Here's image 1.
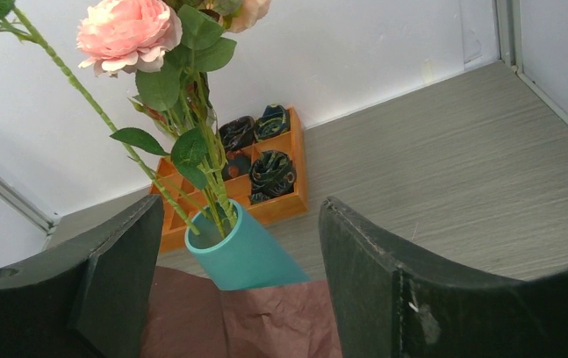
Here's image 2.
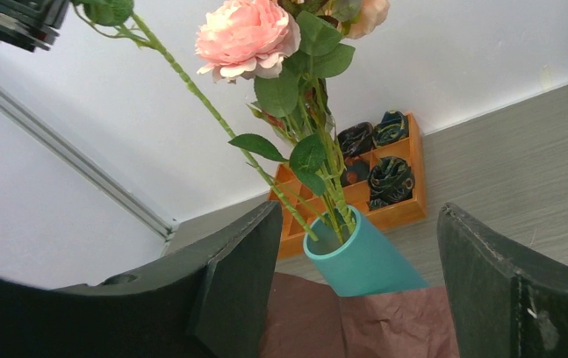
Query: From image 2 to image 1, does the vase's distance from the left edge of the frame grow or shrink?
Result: shrink
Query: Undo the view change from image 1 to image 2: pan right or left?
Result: right
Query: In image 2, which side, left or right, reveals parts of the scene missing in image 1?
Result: left
